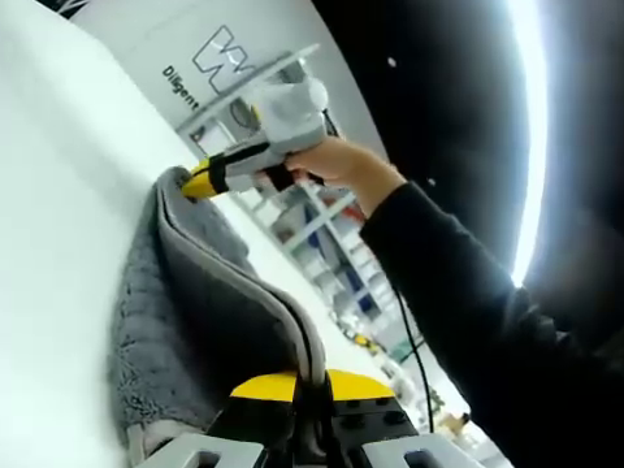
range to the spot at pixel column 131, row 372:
0.078 m
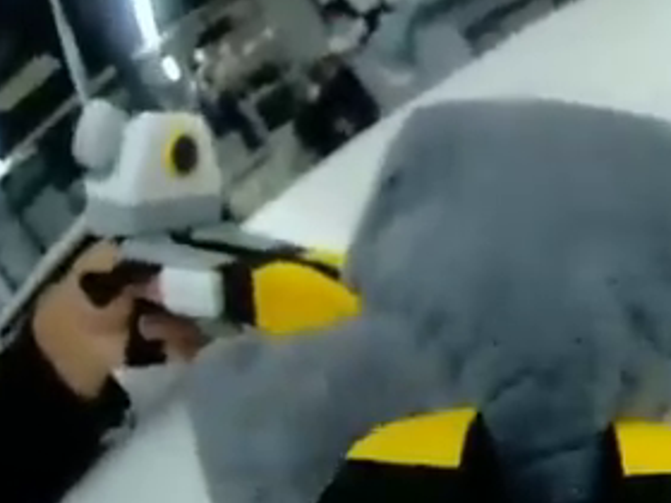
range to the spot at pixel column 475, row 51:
1.990 m
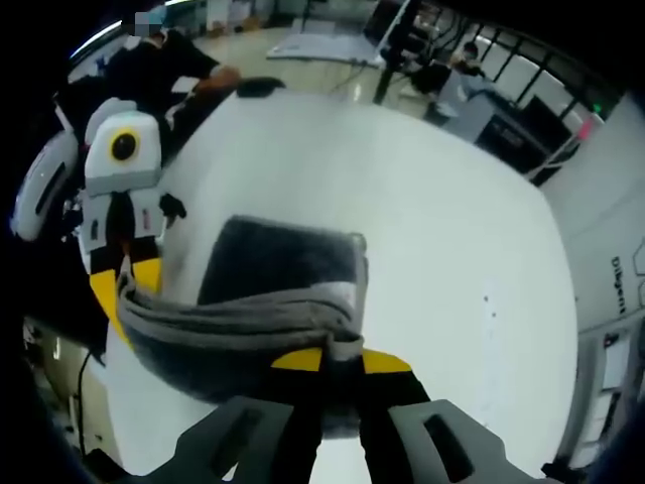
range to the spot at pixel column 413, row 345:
0.244 m
